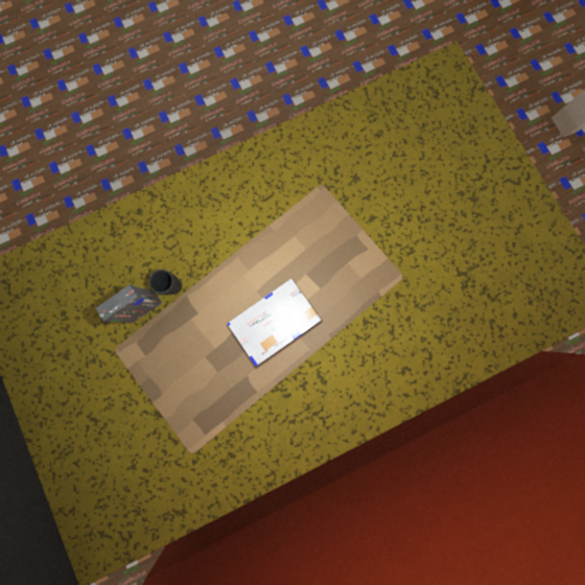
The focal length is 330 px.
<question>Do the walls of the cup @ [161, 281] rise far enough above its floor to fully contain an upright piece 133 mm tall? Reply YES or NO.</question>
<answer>NO.</answer>
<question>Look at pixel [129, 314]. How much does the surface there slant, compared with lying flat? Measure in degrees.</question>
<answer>90 deg.</answer>
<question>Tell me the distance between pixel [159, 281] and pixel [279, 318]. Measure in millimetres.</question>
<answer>317 mm.</answer>
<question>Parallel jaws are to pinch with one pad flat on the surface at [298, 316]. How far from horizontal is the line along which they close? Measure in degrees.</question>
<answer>90 deg.</answer>
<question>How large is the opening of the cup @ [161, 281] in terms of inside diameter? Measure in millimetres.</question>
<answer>52 mm.</answer>
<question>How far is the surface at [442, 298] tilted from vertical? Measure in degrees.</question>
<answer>90 deg.</answer>
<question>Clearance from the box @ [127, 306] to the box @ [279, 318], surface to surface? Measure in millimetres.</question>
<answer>192 mm.</answer>
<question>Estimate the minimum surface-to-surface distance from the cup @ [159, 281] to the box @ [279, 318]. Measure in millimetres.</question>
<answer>154 mm.</answer>
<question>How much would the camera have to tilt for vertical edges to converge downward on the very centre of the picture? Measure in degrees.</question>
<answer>7 deg.</answer>
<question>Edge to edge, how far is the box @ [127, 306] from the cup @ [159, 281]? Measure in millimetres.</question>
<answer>20 mm.</answer>
